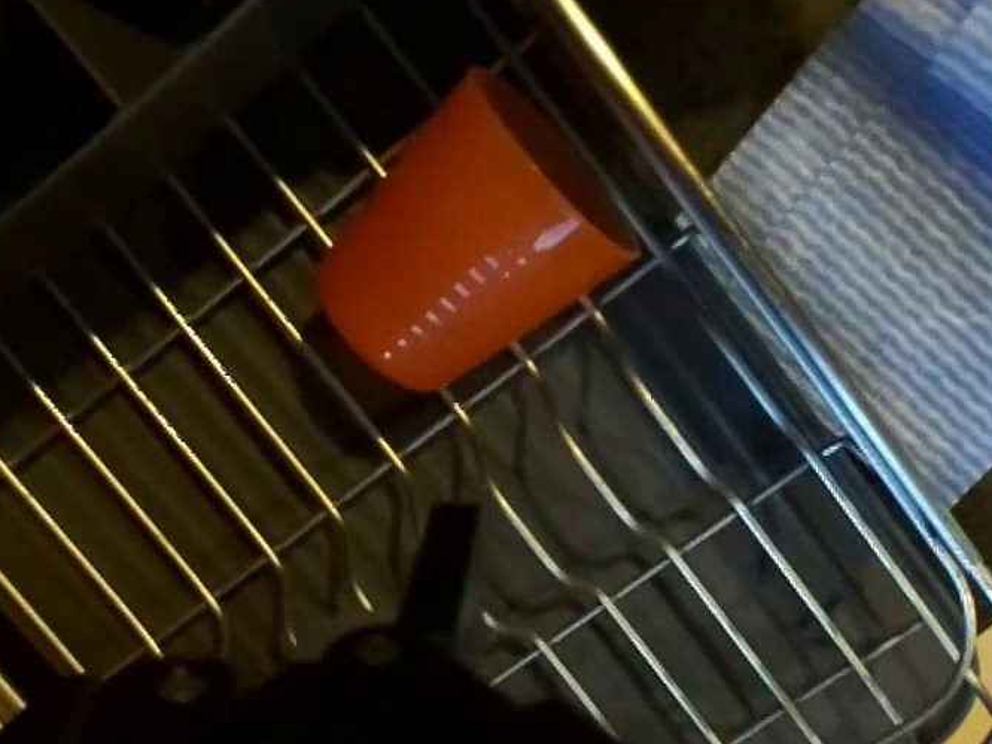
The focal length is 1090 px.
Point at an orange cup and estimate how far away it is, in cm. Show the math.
Location: (477, 239)
Edge pixels: (391, 159), (530, 333)
Size in pixels = sqrt((530 - 391)**2 + (333 - 159)**2) = 223 px
Physical size ~ 6.7 cm
Distance = focal length * physical size / size in pixels = 1090 * 6.7 / 223 = 32.7 cm
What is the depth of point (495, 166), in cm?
30.9
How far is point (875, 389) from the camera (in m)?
0.43
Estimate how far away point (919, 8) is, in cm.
37.4
